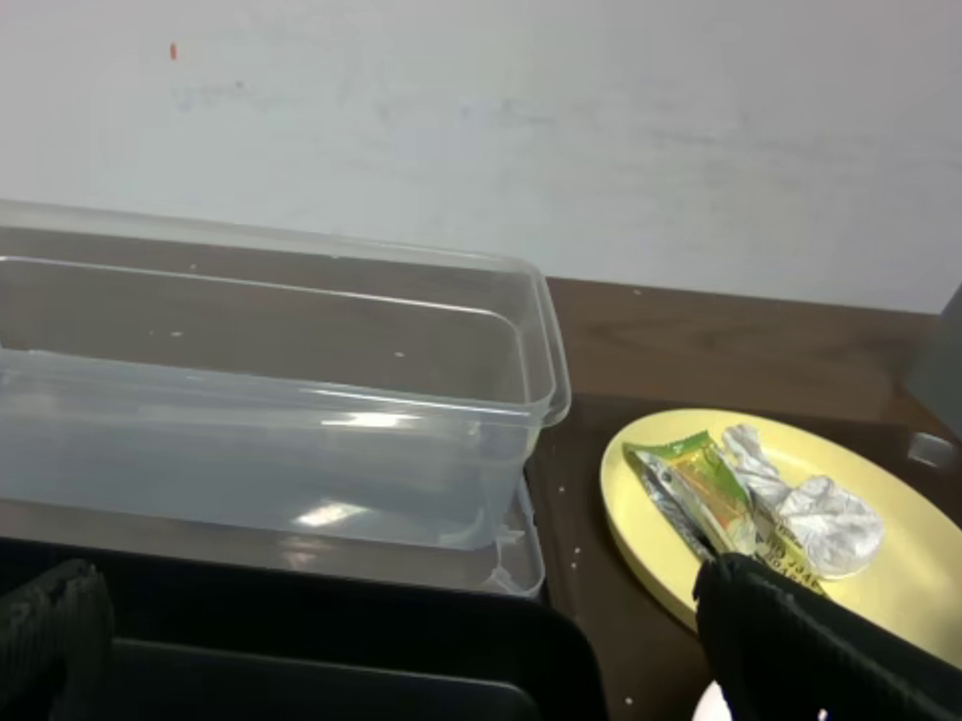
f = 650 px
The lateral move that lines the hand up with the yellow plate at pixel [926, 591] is 10 inches to the right.
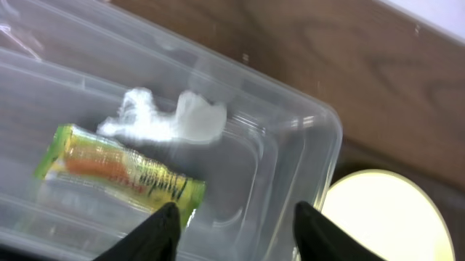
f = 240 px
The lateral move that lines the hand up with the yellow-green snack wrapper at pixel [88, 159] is 5 inches to the left.
